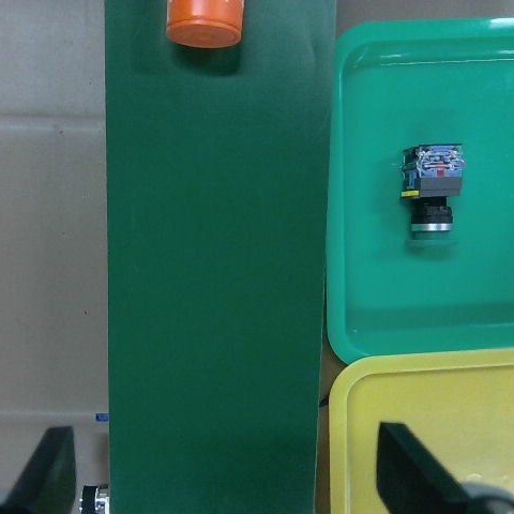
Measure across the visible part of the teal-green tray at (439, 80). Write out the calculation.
Actual size: about 25.0 cm
Edge pixels: (426, 21), (426, 351)
Apparent size = 351 - 21 = 330 px
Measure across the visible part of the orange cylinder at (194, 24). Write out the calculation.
Actual size: about 4.4 cm
Edge pixels: (167, 24), (241, 24)
Apparent size = 241 - 167 = 74 px
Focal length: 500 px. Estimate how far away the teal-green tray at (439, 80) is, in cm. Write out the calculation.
Depth = focal length * actual size / apparent size = 500 * 25.0 / 330 = 37.9 cm
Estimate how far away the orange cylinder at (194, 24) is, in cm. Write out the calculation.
Depth = focal length * actual size / apparent size = 500 * 4.4 / 74 = 29.7 cm
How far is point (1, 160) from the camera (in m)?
0.39
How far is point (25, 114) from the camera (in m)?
0.39
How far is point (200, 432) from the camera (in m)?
0.35
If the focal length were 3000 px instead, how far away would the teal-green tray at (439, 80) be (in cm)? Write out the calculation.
Depth = focal length * actual size / apparent size = 3000 * 25.0 / 330 = 227.3 cm
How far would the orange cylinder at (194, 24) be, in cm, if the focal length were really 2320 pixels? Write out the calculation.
Depth = focal length * actual size / apparent size = 2320 * 4.4 / 74 = 137.9 cm
